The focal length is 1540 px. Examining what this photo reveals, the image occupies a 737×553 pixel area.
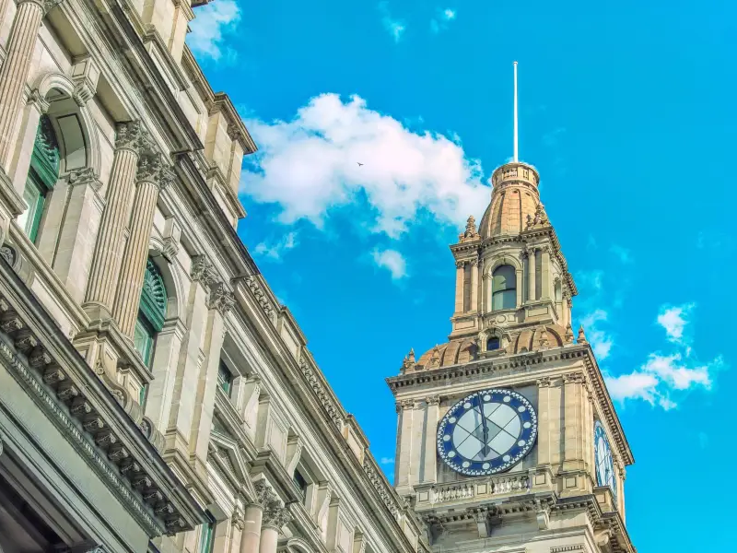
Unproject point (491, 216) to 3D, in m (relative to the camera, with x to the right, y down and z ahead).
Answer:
(5.32, -2.61, 66.74)

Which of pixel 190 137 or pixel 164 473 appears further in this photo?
pixel 190 137

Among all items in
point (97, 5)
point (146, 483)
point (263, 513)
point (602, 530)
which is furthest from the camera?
point (602, 530)

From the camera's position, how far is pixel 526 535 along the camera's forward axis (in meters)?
51.8

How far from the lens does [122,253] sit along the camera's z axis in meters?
29.6

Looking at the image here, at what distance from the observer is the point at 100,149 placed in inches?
1196

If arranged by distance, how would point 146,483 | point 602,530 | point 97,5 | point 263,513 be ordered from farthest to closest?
point 602,530, point 263,513, point 97,5, point 146,483

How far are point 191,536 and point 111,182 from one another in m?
7.99

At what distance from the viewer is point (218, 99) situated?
37790 mm

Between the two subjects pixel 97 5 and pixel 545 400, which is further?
pixel 545 400

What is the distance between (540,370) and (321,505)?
17.1m

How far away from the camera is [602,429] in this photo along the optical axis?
59.2m

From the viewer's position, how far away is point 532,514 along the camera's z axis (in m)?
52.1

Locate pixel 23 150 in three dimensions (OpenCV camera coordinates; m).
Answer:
(-6.08, -2.22, 27.20)

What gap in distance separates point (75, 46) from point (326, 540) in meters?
17.0

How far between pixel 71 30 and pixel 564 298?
3722 centimetres

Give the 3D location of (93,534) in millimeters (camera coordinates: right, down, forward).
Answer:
(-4256, 3985, 23885)

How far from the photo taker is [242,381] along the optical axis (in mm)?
38414

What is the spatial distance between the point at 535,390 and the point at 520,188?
13.7m

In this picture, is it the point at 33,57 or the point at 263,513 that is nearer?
the point at 33,57

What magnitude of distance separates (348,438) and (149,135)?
15068 millimetres

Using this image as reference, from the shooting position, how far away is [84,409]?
2437 centimetres

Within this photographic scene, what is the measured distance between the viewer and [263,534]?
120ft
